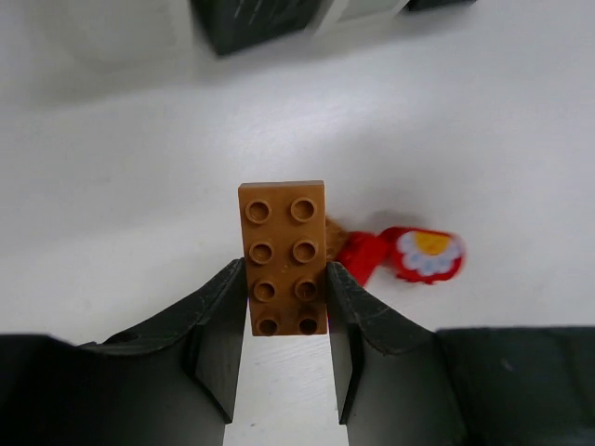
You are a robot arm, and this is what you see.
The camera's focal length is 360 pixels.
The red lego at (358, 255) appears at a camera distance of 27.3 cm.
The black container at (255, 18) appears at a camera distance of 22.6 cm.
The orange-brown lego at (283, 251) appears at a camera distance of 13.7 cm.
The point at (6, 292) appears at a camera distance of 24.9 cm.
The white bench at (130, 186) appears at a camera distance of 26.6 cm.
The point at (297, 400) appears at a camera distance of 29.6 cm.
